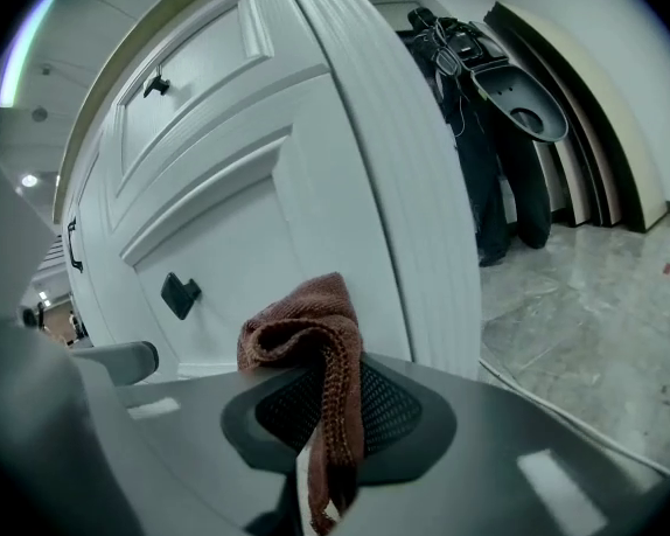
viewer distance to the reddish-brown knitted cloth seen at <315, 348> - 9 centimetres
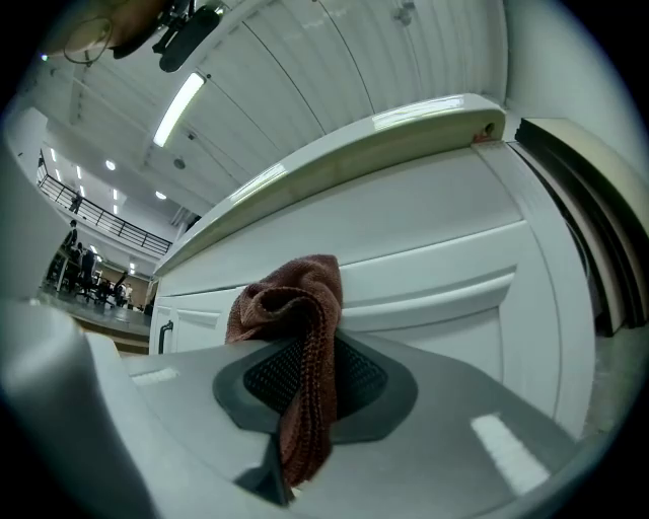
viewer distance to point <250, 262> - 18 centimetres
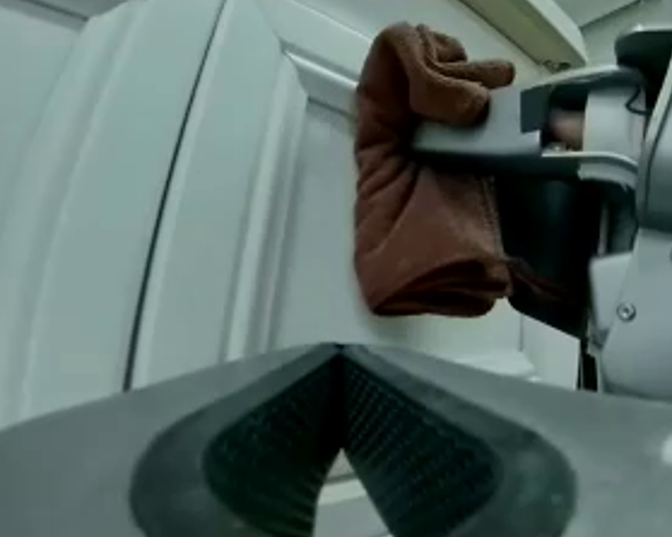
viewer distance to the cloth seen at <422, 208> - 15 centimetres
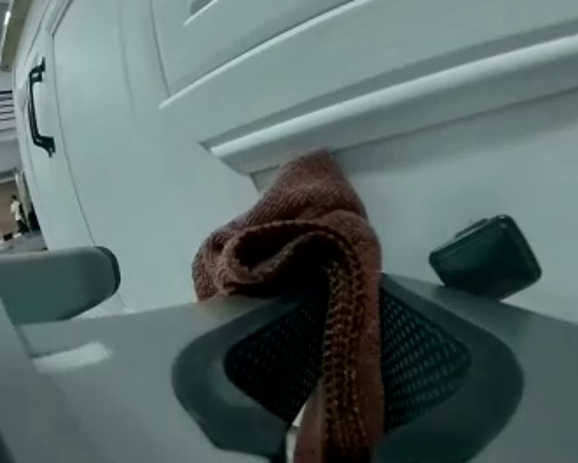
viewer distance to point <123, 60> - 15 centimetres
